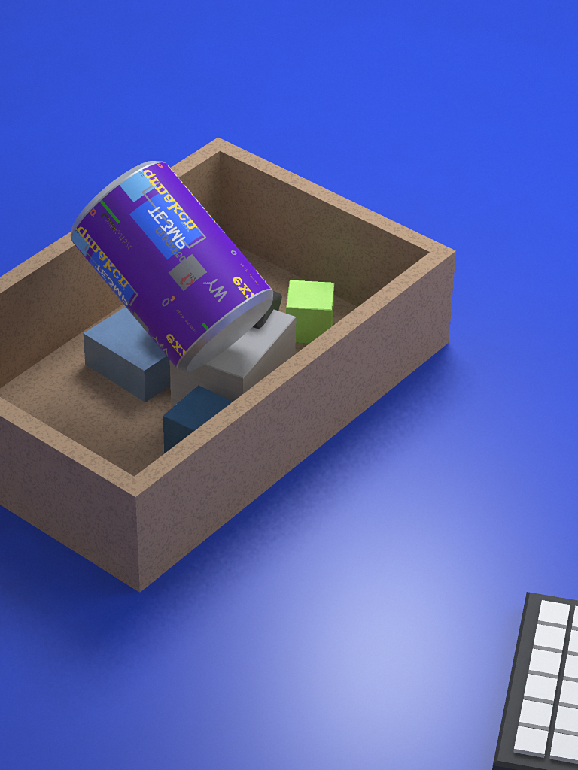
camera to the can at [171, 265] distance pls
I need it in metres. Number only.
1.24
Find the real distance, not the image one, between the block at [311, 308] and the can at [171, 265]. I need it in metres. Number only.
0.16
How far off is point [438, 270] from point [29, 512]? I need it in metres. Number only.
0.30
How far away does the block at [311, 308] sit from the point where this was shot? I need it in metres. Number only.
1.37
Range to point [234, 555]? I need it in metres. Number only.
1.24
